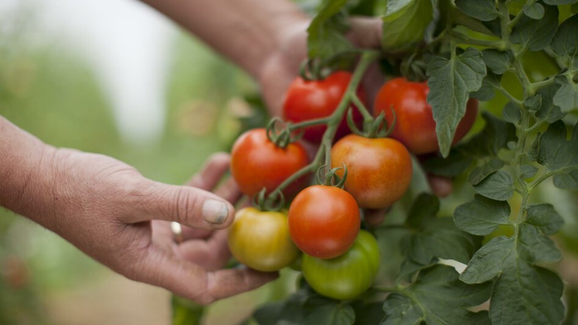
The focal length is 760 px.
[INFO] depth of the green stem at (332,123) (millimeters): 580
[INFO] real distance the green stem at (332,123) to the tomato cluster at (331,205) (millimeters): 89
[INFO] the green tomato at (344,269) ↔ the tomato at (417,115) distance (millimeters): 124
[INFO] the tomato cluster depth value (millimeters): 513
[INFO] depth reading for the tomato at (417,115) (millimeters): 557
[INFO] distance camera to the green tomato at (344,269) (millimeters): 542
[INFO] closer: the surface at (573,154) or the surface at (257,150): surface at (573,154)
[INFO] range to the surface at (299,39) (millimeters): 770
